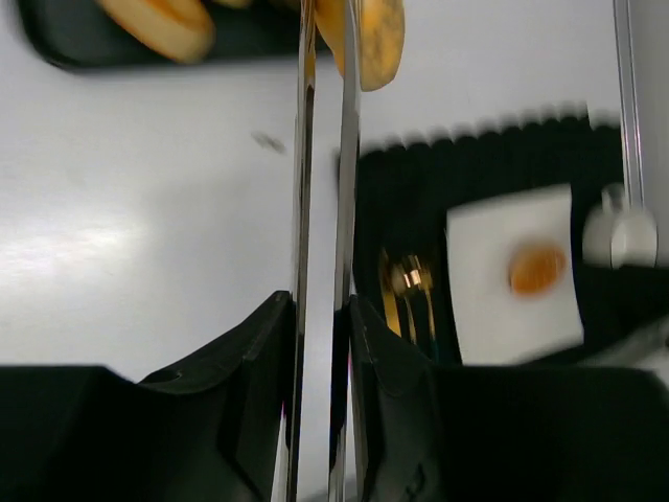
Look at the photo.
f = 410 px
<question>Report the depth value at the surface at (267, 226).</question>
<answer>0.42 m</answer>
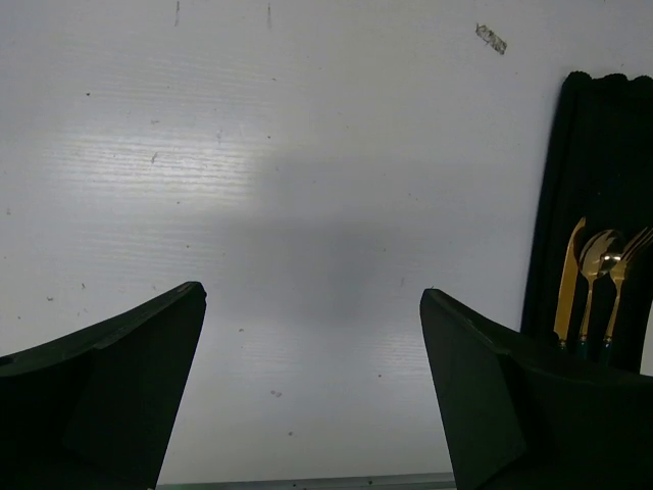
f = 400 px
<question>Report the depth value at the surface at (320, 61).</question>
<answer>0.30 m</answer>
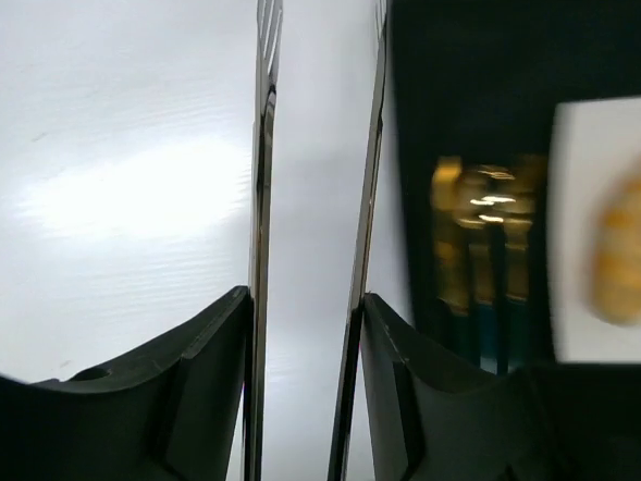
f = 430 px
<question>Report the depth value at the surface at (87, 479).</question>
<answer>0.05 m</answer>
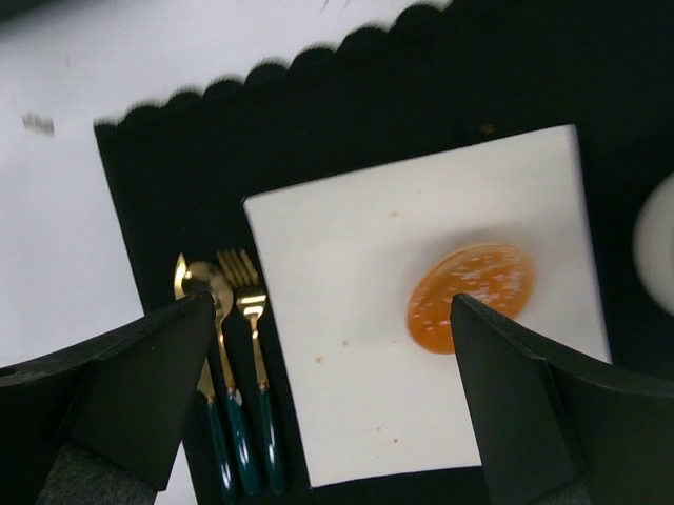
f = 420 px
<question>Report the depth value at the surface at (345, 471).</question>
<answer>0.29 m</answer>
